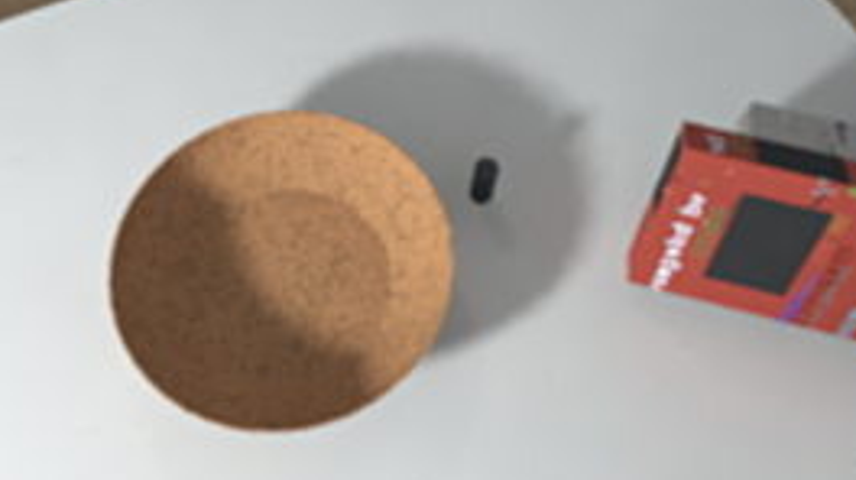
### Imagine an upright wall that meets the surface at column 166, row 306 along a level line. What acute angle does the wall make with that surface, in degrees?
52

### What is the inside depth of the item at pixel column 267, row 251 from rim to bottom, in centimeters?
3.5

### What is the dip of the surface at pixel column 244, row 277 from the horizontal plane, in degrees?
0

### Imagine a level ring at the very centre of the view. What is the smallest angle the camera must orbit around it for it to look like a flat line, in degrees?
67

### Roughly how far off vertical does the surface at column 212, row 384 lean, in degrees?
50

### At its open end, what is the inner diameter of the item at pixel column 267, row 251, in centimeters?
16.8

